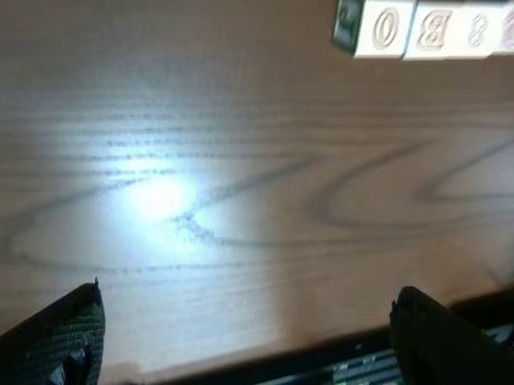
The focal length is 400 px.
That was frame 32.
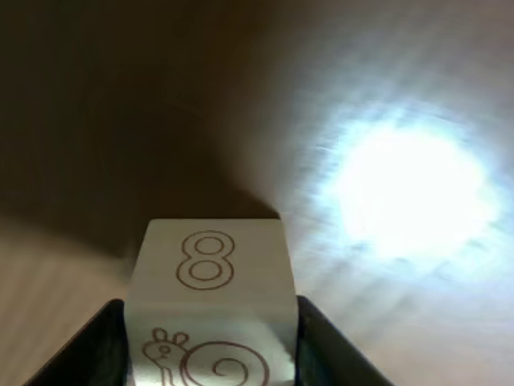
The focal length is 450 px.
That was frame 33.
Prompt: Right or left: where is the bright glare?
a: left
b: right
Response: b

